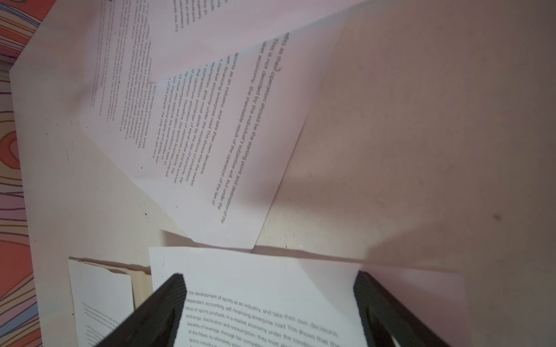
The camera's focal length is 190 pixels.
whether point (177, 37) is farther from the viewer than point (164, 265)
Reply YES or NO.
NO

What's the camera depth reading for point (130, 327)? Tell me briefly.
Depth: 64 mm.

depth from camera for point (229, 21)
Answer in a sentence.
It's 129 mm away.

Where along the depth axis is point (299, 204), counting from the camera? Tell me briefly.
114 mm or so.

Could you tell me how far apart point (130, 327) and point (396, 328) really are? Tell me briefly.
roughly 88 mm

Out of point (396, 328) and point (231, 140), which one is the farther away? Answer in a sentence.
Point (231, 140) is the more distant one.

